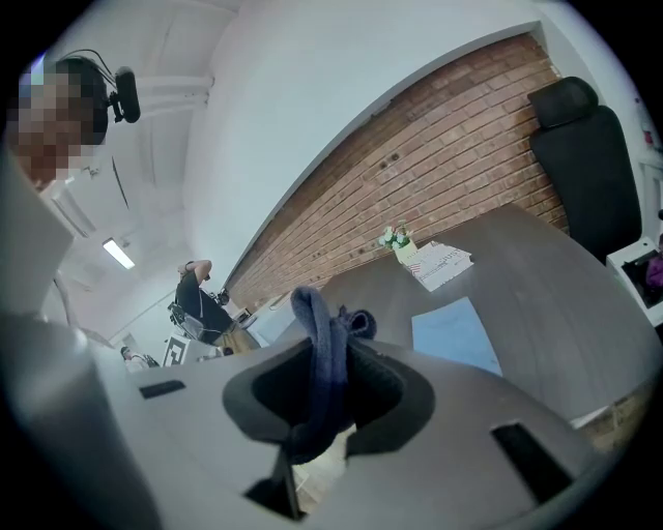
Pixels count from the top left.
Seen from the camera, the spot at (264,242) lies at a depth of 154.4 cm.
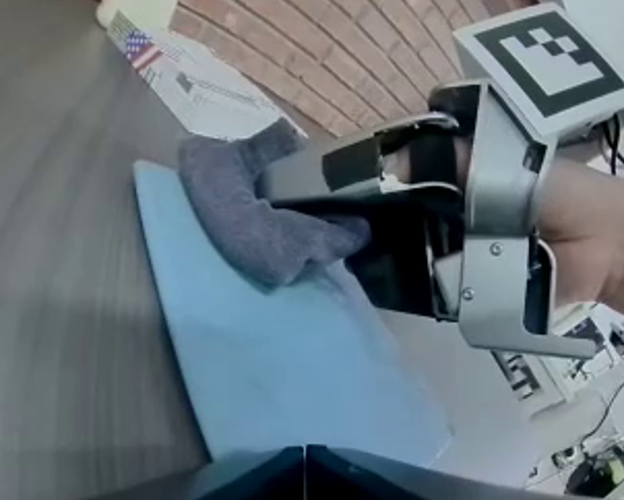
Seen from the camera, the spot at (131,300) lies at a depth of 11.5 cm.
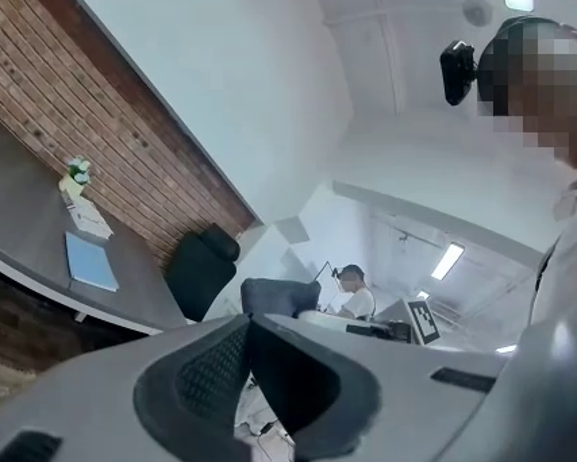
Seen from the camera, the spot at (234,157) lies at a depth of 124.0 cm.
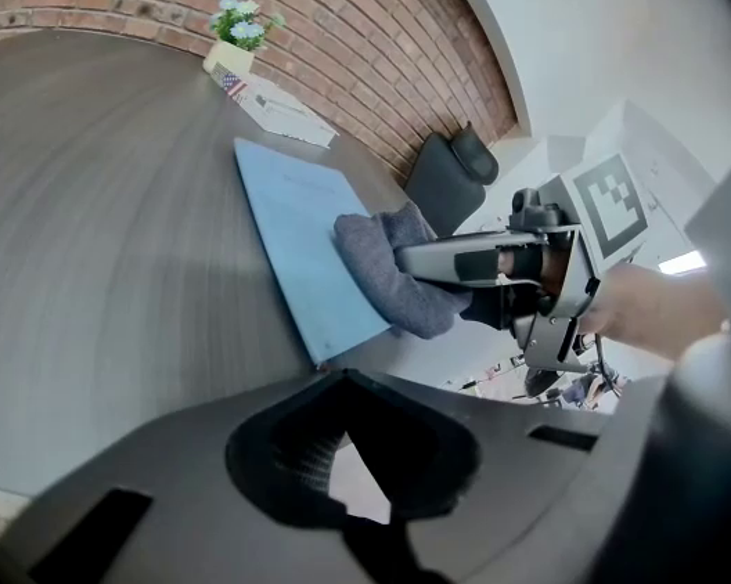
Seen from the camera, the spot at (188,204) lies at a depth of 9.6 cm.
